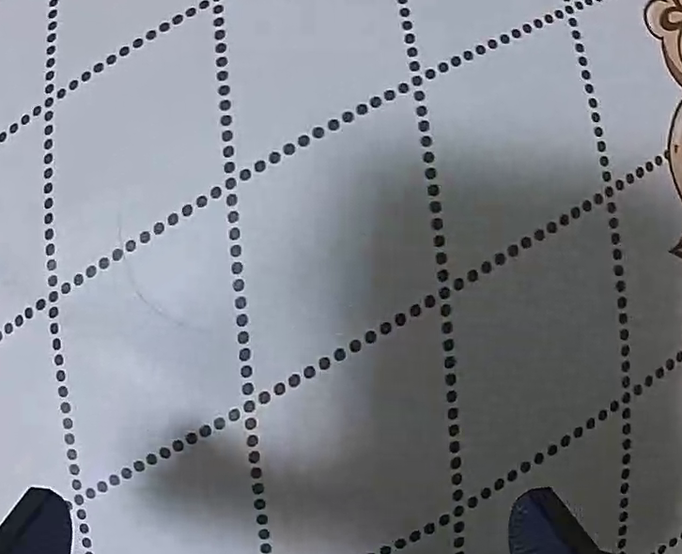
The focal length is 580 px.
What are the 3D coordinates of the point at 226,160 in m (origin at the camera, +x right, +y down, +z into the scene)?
(-0.032, -0.034, 0.161)

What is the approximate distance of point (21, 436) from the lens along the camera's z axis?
153mm

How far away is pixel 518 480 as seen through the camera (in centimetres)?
15.8

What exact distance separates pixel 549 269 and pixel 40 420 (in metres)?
0.160

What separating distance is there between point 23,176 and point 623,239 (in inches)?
7.37

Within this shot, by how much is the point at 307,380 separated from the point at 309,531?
1.77 inches

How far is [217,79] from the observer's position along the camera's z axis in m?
0.163

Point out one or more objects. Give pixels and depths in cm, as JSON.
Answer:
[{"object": "round table", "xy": [283, 65], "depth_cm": 16.3}]

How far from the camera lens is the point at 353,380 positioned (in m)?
0.158

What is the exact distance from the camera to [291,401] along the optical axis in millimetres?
157

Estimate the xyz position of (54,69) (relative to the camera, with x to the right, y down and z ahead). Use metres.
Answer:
(-0.090, -0.070, 0.161)

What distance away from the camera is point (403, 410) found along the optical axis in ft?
0.520

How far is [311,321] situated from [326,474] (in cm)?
4.4

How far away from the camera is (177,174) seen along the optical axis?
0.526 ft

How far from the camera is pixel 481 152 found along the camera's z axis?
0.164 meters
